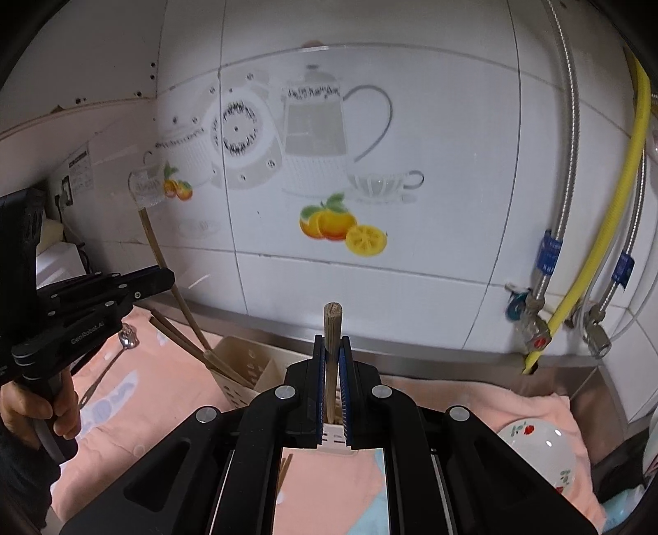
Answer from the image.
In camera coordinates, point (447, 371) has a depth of 310 mm.
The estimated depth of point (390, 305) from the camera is 308 mm.
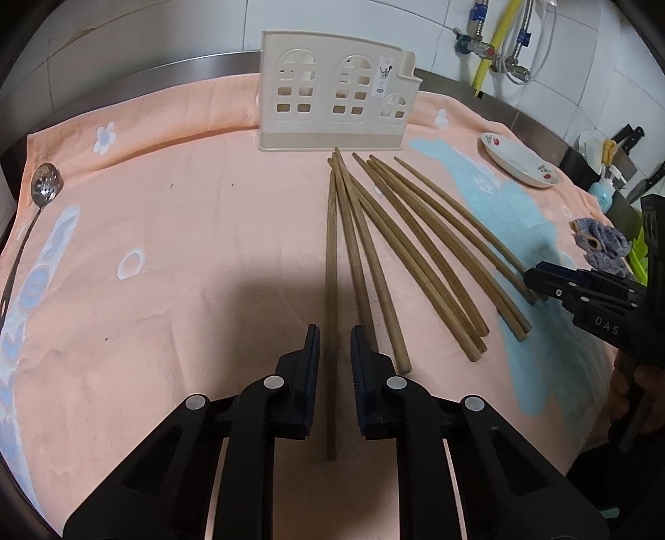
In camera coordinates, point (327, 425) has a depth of 106 mm.
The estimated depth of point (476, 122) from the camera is 400 mm.
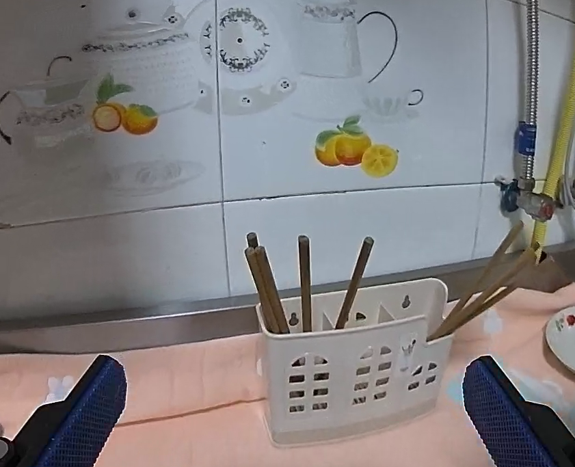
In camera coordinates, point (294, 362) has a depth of 351 mm.
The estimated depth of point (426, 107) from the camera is 452 mm.
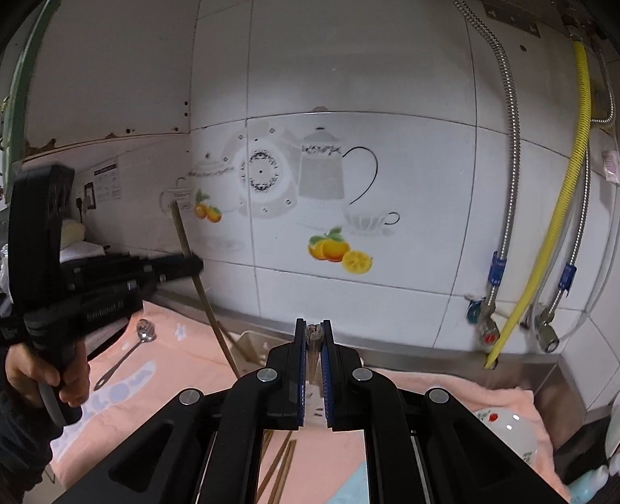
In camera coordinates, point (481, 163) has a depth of 257 mm.
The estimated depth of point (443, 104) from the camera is 247 mm.
